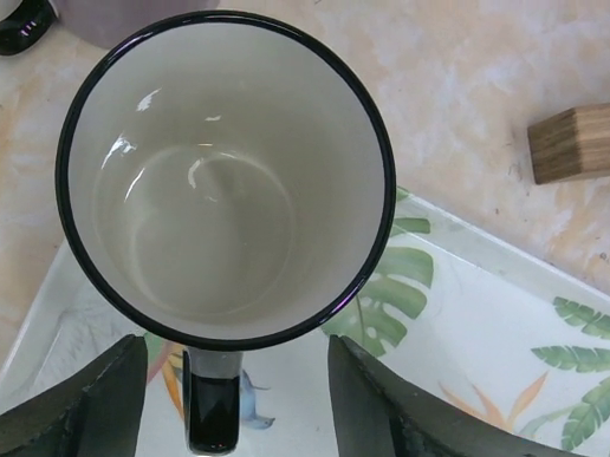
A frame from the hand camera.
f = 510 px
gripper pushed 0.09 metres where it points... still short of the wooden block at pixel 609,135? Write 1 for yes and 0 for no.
1
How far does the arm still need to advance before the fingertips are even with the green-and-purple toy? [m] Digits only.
Not in this picture.
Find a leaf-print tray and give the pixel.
555,356
